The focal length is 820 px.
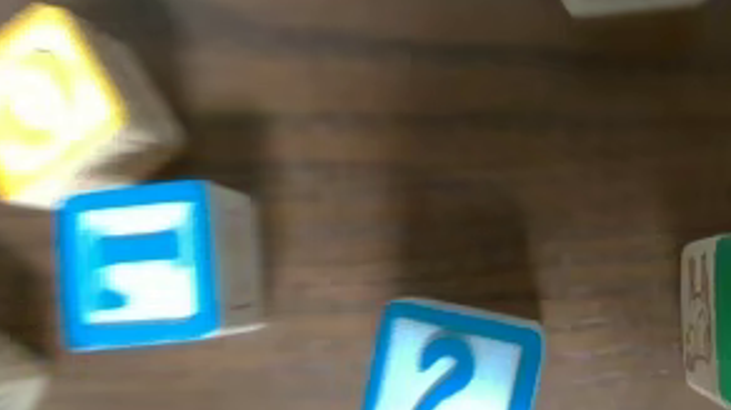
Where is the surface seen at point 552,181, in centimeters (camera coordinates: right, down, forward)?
(4.0, -0.5, 17.3)

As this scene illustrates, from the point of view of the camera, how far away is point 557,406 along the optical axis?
16.7 centimetres

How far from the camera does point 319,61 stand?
7.33 inches

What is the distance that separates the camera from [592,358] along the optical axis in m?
0.167

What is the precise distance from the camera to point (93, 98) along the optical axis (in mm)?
162

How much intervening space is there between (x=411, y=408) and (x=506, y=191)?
0.055m

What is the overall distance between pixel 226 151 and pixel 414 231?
0.047 meters

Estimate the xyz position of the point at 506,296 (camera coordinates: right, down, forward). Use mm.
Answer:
(30, 20, 172)

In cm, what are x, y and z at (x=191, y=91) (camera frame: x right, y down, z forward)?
(-4.0, -2.6, 19.1)

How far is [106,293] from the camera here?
15.7cm

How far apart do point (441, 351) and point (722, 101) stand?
0.267ft

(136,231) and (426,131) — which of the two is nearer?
(136,231)

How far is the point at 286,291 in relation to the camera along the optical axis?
0.181 m

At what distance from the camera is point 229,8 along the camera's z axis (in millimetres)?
192

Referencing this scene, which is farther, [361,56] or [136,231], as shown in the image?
[361,56]

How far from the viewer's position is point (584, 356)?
0.167 metres

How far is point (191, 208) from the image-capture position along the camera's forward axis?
0.511 ft

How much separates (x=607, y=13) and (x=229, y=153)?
8.8 centimetres

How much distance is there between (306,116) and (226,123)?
0.74 inches

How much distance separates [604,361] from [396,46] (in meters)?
0.082
